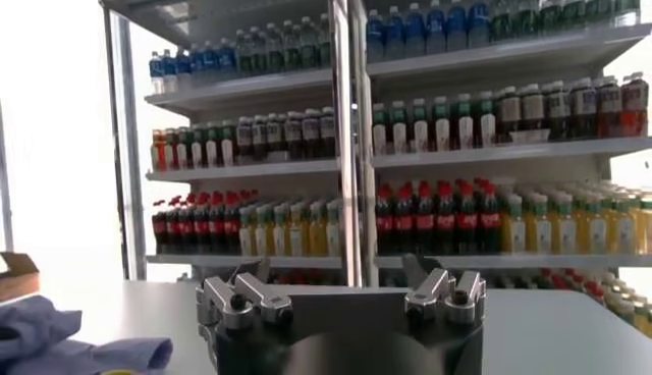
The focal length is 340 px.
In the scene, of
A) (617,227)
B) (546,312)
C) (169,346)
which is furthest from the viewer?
(617,227)

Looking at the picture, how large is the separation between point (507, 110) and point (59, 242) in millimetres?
3001

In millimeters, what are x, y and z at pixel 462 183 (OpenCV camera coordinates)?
(485, -28, 1235)

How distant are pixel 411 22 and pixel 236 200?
3.116ft

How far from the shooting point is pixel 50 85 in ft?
7.905

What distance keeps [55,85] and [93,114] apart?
40.2 cm

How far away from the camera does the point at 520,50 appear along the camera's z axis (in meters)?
1.098

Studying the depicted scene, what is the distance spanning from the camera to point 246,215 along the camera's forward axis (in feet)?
4.420

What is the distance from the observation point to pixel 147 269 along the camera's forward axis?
87.73 inches

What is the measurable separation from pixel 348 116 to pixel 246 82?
0.502 metres

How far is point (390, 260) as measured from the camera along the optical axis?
117.3cm

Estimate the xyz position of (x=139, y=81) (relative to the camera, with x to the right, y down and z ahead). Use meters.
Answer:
(-1.247, -0.722, 2.194)

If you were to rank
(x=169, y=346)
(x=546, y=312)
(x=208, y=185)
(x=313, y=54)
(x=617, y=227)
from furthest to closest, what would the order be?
1. (x=208, y=185)
2. (x=313, y=54)
3. (x=617, y=227)
4. (x=546, y=312)
5. (x=169, y=346)

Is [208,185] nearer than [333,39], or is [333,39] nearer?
[333,39]

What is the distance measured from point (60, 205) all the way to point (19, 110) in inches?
30.86

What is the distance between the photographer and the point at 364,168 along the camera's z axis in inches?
47.31

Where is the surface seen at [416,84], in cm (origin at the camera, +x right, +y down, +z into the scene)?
(34.9, -43.3, 136.1)

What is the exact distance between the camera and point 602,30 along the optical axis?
1.047 m

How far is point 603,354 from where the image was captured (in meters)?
0.421

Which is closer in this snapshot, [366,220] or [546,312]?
[546,312]

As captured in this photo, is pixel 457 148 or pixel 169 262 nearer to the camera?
pixel 457 148

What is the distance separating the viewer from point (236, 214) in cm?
135.9

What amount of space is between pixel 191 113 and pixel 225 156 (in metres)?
0.546
